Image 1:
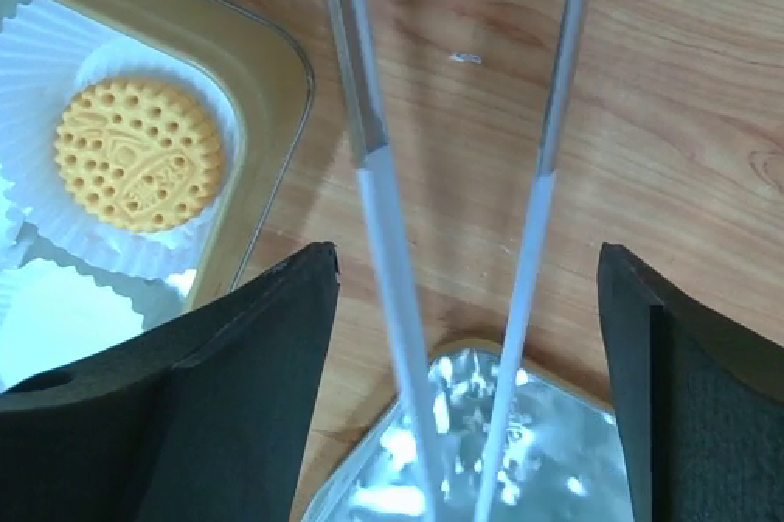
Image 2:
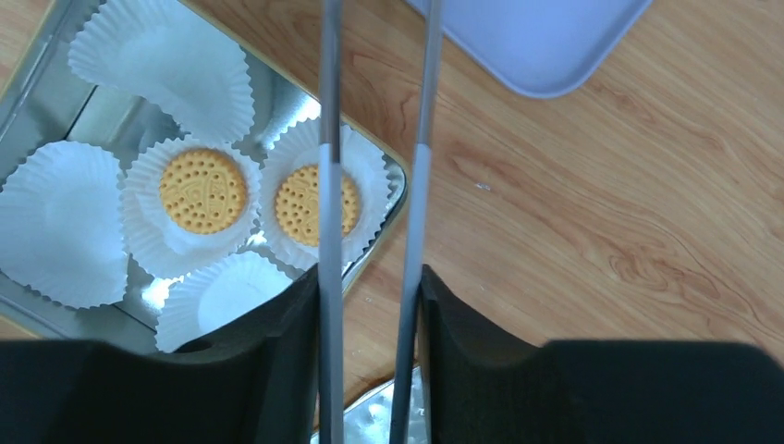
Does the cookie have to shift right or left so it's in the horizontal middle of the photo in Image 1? Right.
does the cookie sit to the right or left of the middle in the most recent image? Left.
